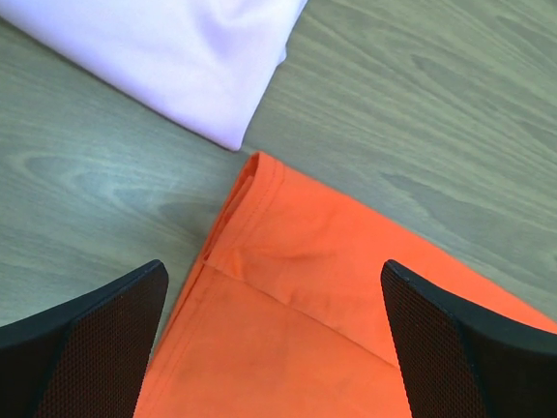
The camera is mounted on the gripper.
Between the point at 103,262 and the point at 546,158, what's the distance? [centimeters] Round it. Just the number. 36
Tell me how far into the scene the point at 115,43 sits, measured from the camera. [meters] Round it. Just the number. 0.21
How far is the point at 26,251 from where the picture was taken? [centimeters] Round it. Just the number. 22
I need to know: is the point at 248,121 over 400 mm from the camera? nope
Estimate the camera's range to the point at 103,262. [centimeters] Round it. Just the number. 23
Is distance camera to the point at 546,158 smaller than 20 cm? nope
